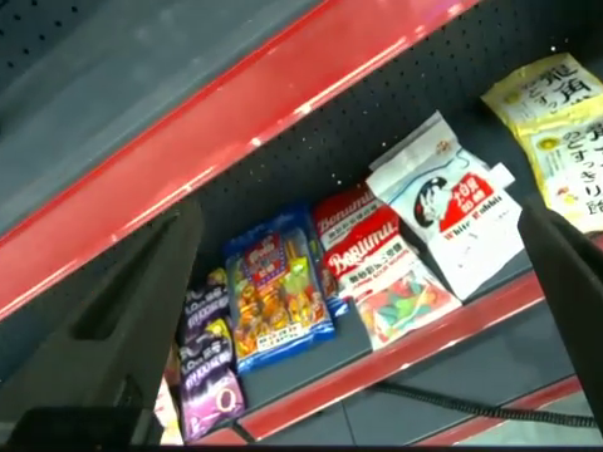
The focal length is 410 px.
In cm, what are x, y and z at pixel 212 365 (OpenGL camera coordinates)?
(-13.5, -21.6, -64.8)

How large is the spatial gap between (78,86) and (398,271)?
1.308ft

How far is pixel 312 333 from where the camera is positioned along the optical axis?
569 mm

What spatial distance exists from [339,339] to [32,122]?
419 millimetres

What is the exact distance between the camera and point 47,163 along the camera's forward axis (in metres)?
0.28

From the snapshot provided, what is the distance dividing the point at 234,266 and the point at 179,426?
0.26 meters

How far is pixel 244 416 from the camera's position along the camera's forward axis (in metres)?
0.59

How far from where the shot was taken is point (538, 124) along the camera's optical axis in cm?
54.7

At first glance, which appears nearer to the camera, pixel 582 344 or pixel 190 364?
pixel 582 344

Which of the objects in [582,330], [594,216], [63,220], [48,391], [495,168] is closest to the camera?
[48,391]

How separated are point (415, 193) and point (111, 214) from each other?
16.14 inches

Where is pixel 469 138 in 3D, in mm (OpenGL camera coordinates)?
(254, 132, -612)

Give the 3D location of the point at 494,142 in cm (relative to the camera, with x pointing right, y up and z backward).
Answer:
(28.0, 12.1, -58.6)

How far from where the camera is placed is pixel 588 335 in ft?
0.31

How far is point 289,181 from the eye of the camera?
26.77 inches

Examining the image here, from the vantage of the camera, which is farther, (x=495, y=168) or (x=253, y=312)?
(x=253, y=312)

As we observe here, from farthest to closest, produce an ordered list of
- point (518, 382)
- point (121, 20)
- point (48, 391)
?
point (518, 382) > point (121, 20) > point (48, 391)

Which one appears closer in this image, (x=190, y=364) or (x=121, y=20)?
(x=121, y=20)

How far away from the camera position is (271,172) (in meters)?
0.66

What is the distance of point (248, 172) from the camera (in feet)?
2.15

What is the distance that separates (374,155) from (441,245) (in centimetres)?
21.3

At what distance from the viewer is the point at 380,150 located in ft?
2.19

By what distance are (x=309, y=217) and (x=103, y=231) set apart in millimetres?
454
